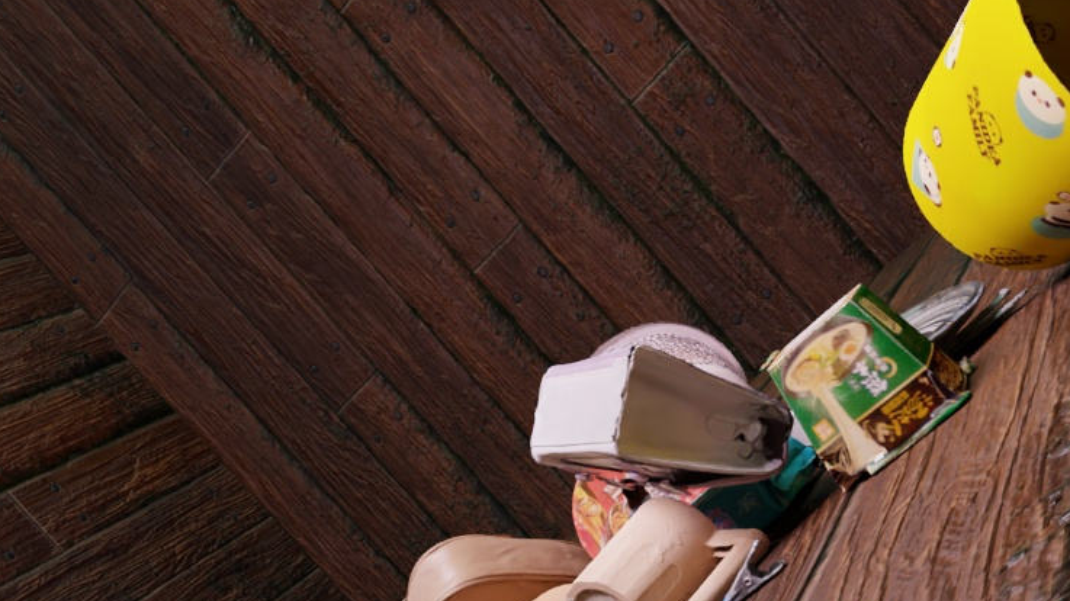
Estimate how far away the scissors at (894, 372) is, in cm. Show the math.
Edge pixels: (827, 471), (966, 359)
True size across the view: about 14.7 cm
Size in pixels = sqrt((966 - 827)^2 + (471 - 359)^2) = 179 px
Focal length: about 1330 px
Depth = focal length * true size / size in pixels = 1330 * 14.7 / 179 = 109.2 cm
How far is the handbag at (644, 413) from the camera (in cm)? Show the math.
Edge pixels: (537, 398), (792, 422)
True size across the view: about 19.7 cm
Size in pixels = sqrt((792 - 537)^2 + (422 - 398)^2) = 256 px
Depth = focal length * true size / size in pixels = 1330 * 19.7 / 256 = 102.3 cm
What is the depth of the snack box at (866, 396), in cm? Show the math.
Edge pixels: (827, 470), (966, 363)
True size across the view: about 12.6 cm
Size in pixels = sqrt((966 - 827)^2 + (470 - 363)^2) = 175 px
Depth = focal length * true size / size in pixels = 1330 * 12.6 / 175 = 95.8 cm
